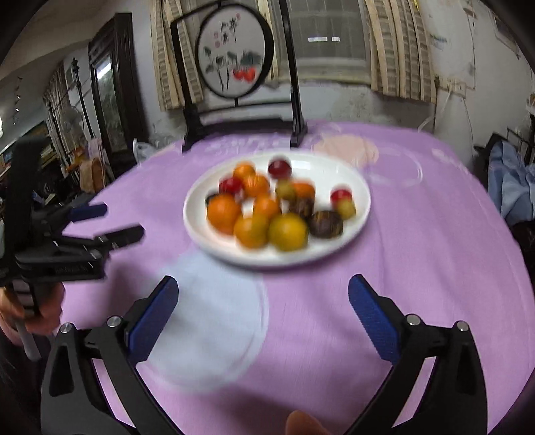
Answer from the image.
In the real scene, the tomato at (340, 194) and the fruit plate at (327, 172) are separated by 83mm, point to point.
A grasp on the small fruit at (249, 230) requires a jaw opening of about 35mm.
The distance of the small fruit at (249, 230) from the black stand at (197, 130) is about 516mm.
